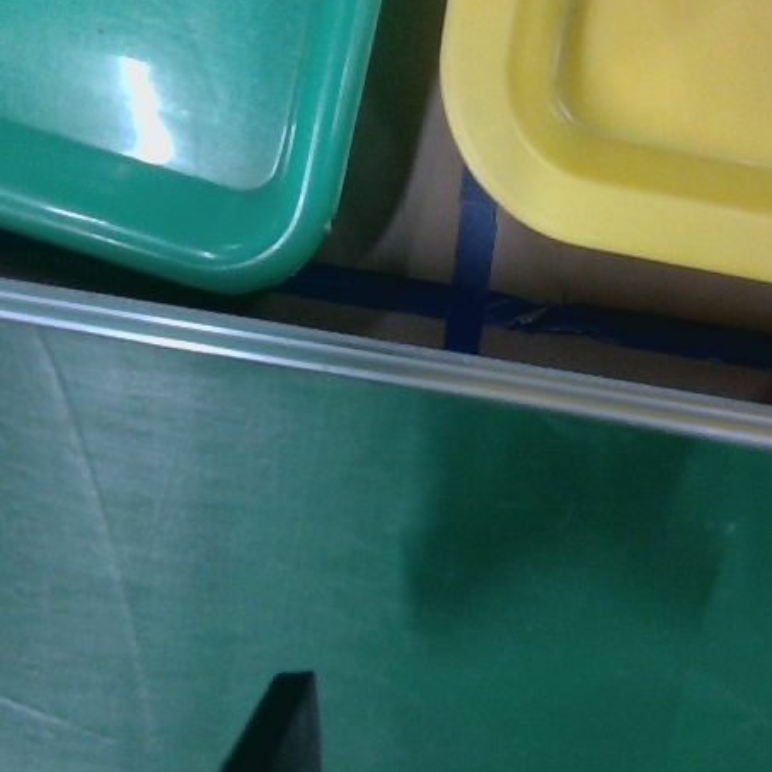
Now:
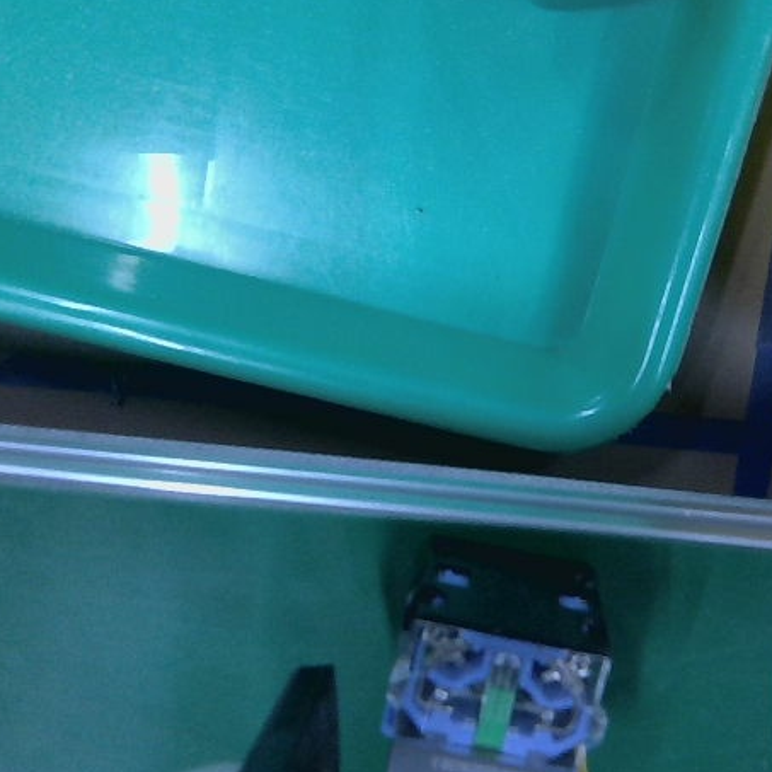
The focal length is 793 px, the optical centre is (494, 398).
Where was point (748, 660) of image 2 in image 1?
[321, 493]
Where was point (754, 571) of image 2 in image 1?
[317, 398]
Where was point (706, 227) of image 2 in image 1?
[352, 50]
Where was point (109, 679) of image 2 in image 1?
out of view
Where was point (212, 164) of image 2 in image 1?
out of view
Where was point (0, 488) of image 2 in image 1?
out of view
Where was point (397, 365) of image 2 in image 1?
[59, 190]
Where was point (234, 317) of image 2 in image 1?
out of view
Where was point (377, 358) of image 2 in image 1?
[39, 183]
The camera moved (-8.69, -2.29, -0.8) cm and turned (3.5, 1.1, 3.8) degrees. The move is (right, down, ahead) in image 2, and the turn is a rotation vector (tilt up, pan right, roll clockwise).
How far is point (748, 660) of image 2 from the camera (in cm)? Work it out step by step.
Match in image 1: (321, 493)
Lens distortion: small
Corrected for the turn = (321, 493) rotated by (-3.5, -1.1, -3.8) degrees = (312, 555)
Shift in x = 312 − 748 = -436 px
Pixels from centre = 312 − 494 = -182 px
Depth = (focal length × move right − pixels from centre × move ahead) ÷ shift = (793 × (-8.69) − (-182) × (-0.8)) ÷ (-436) = (-6891.17 − 145.6) ÷ (-436) = -7036.77 ÷ (-436) = 16.1 cm
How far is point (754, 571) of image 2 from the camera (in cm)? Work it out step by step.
Match in image 1: (317, 398)
Lens distortion: small
Corrected for the turn = (317, 398) rotated by (-3.5, -1.1, -3.8) degrees = (303, 459)
Shift in x = 303 − 754 = -451 px
Pixels from centre = 303 − 494 = -191 px
Depth = (focal length × move right − pixels from centre × move ahead) ÷ shift = (793 × (-8.69) − (-191) × (-0.8)) ÷ (-451) = (-6891.17 − 152.8) ÷ (-451) = -7043.97 ÷ (-451) = 15.6 cm
